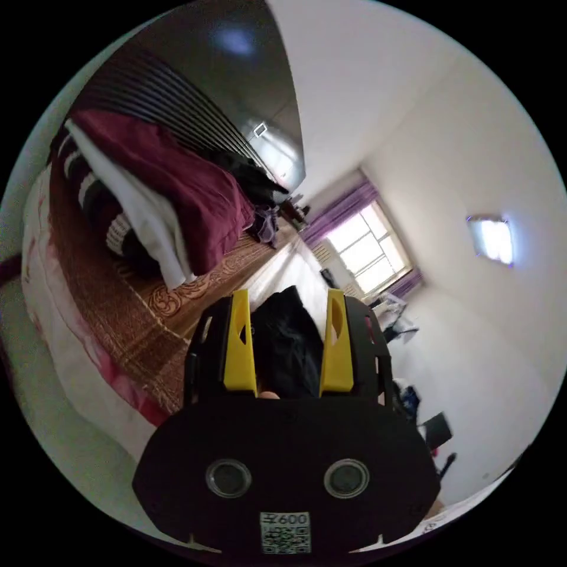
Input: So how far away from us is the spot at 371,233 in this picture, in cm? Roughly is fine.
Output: around 604 centimetres
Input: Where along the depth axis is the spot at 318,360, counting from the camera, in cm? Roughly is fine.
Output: around 71 centimetres
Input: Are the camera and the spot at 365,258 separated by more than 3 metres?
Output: yes
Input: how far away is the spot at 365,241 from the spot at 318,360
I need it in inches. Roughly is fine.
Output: around 262 inches
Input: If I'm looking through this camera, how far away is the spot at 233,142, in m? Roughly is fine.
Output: around 1.03 metres
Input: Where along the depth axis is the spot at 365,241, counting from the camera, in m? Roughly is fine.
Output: around 6.19 metres
